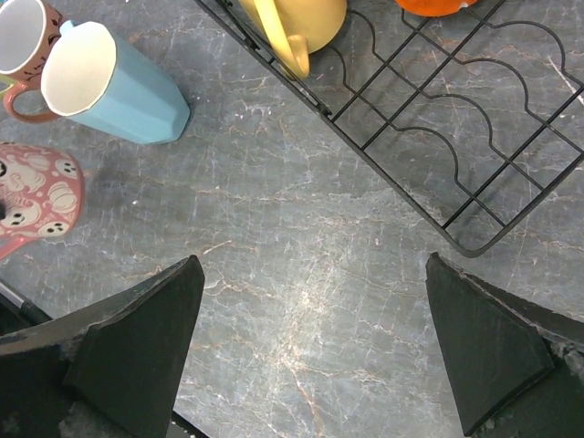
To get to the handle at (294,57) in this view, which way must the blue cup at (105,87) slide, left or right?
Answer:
Right.
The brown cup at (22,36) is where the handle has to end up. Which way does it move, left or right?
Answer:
Left.
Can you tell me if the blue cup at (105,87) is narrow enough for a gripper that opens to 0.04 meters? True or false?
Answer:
False.
